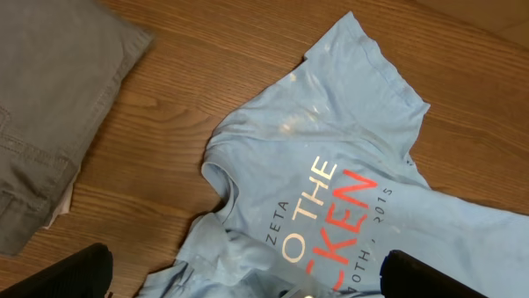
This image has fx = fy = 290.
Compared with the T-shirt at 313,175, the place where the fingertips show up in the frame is lower.
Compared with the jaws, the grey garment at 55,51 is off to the left.
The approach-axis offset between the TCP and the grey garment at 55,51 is 0.210 meters.
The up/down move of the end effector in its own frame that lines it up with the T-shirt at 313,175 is 0.117 meters down.
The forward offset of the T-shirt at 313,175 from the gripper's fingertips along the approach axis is 0.266 meters.
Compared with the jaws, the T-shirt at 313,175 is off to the right.
